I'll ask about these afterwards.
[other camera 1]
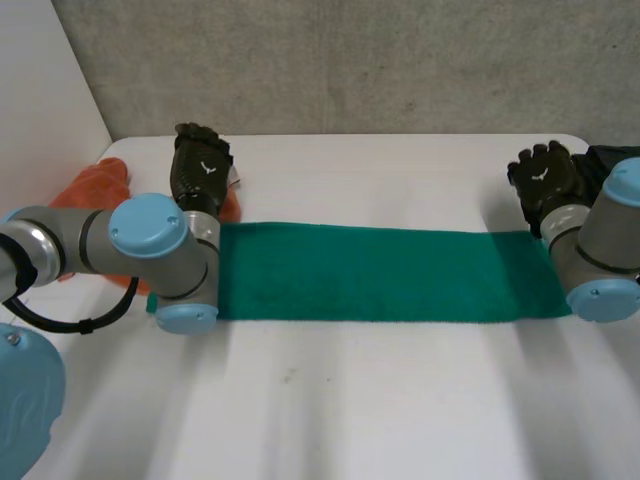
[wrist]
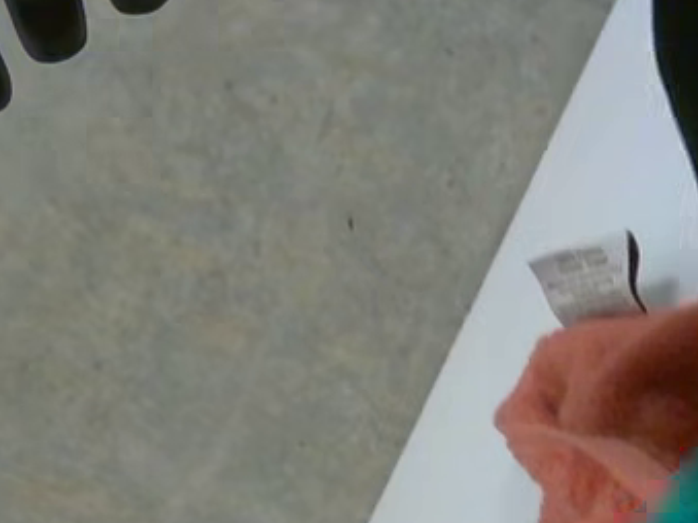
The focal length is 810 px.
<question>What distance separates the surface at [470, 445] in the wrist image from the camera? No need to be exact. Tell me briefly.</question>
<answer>Around 0.45 m.</answer>
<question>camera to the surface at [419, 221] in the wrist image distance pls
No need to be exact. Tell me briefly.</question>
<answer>It's roughly 0.56 m from the lens.</answer>
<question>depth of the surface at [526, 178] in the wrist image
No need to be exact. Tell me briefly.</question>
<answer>It's 0.56 m away.</answer>
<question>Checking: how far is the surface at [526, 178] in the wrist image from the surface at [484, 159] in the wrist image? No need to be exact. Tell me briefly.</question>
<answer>Just about 0.03 m.</answer>
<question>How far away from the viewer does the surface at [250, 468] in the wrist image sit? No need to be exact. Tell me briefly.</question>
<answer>About 0.57 m.</answer>
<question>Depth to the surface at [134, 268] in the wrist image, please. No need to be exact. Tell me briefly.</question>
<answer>The surface at [134, 268] in the wrist image sits about 0.54 m away.</answer>
